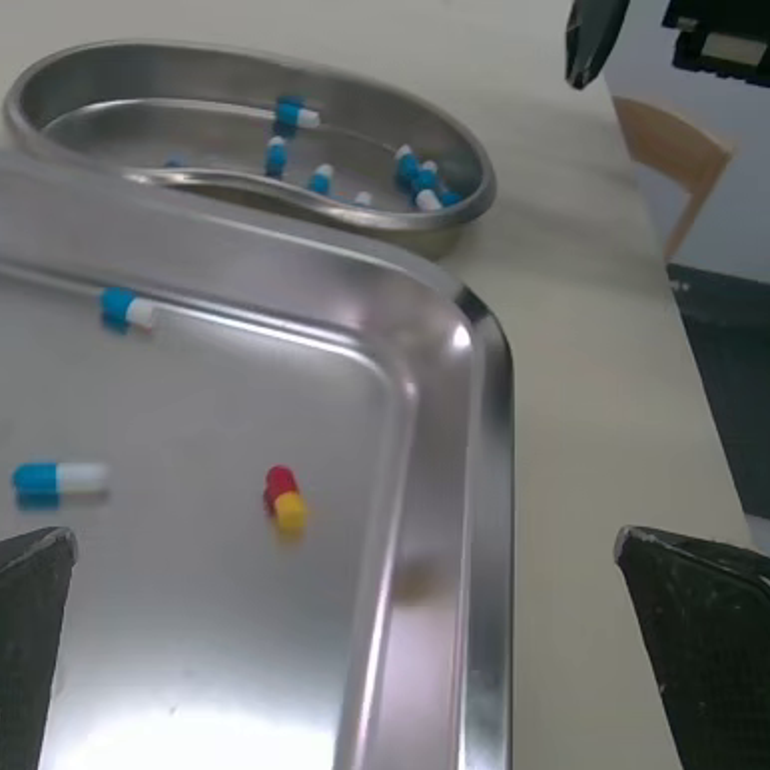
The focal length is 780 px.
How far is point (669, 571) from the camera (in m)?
0.090
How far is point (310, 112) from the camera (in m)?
0.337
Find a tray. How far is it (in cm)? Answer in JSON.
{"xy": [122, 108], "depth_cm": 33.1}
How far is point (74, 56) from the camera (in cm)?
31.3
